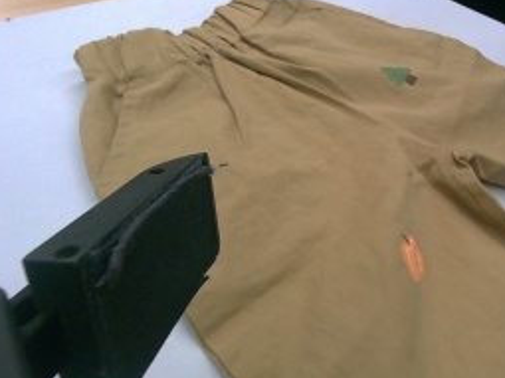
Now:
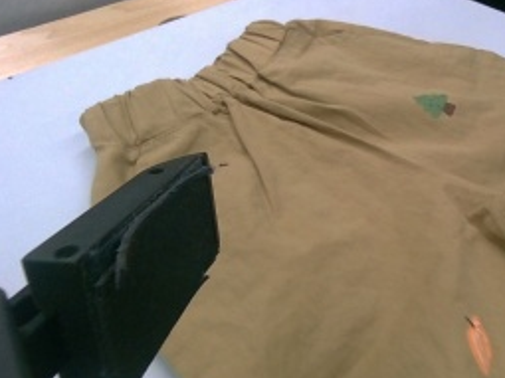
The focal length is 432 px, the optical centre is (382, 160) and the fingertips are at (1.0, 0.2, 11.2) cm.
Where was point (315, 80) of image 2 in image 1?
[293, 45]
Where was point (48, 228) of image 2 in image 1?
[36, 145]
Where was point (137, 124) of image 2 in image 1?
[127, 63]
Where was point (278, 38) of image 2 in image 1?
[262, 9]
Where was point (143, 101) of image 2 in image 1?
[134, 45]
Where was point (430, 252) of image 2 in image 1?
[379, 185]
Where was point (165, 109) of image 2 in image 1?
[153, 54]
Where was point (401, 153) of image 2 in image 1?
[363, 110]
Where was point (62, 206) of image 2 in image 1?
[52, 127]
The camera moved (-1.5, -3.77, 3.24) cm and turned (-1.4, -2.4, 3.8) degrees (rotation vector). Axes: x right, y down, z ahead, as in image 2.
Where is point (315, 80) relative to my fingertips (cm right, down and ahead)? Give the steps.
Same point in image 1: (293, 45)
Lens distortion: small
With the camera's turn undone = (293, 45) rotated by (1.4, 2.4, -3.8) degrees = (303, 40)
Parallax in y = 40 - 80 = -40 px
Pixels from centre = 40 - 160 = -120 px
Depth = (focal length * move down - pixels from centre * move ahead) / parallax = (432 * (-3.77) - (-120) * 3.24) / (-40) = (-1628.64 - (-388.8)) / (-40) = -1239.84 / (-40) = 31.0 cm
Right of the camera = (x - centre x) * depth / focal length = (315 - 382) * 31.0 / 432 = -4.8 cm
Down from the camera = (y - centre y) * depth / focal length = (80 - 160) * 31.0 / 432 = -5.7 cm
From the fingertips = (right, down, depth) - fingertips = (-4.8, -5.7, 31.0) - (1.0, 0.2, 11.2) = (-5.8, -5.9, 19.8) cm
Between the fingers? no
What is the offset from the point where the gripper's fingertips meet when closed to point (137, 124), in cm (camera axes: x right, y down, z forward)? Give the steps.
Same point in image 1: (127, 63)
Lens distortion: small
With the camera's turn undone = (127, 63) rotated by (1.4, 2.4, -3.8) degrees = (144, 71)
Parallax in y = 71 - 124 = -53 px
Pixels from centre = 71 - 160 = -89 px
Depth = (focal length * move down - pixels from centre * move ahead) / parallax = (432 * (-3.77) - (-89) * 3.24) / (-53) = (-1628.64 - (-288.36)) / (-53) = -1340.28 / (-53) = 25.3 cm
Right of the camera ≈ -14.5 cm
Down from the camera ≈ -2.1 cm
From the fingertips = (right, down, depth) - fingertips = (-14.5, -2.1, 25.3) - (1.0, 0.2, 11.2) = (-15.5, -2.3, 14.1) cm
Between the fingers? no
